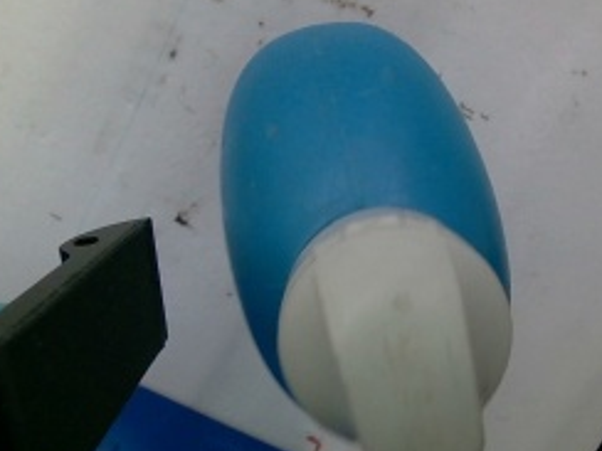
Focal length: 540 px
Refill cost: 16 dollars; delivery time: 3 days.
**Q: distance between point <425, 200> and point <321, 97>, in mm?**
26 mm

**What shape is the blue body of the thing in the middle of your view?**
A rounded oval

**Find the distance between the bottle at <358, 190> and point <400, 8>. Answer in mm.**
185 mm

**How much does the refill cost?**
16 dollars

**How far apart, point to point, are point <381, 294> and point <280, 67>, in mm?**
54 mm

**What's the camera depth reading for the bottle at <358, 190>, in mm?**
84 mm

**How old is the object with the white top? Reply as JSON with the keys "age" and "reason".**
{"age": null, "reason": "I can't tell its age from a photo"}

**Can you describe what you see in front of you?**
A rounded blue container with a white pump-like top is on a pale, speckled surface, with a dark gripper finger at the left and a flat blue item at the bottom edge.

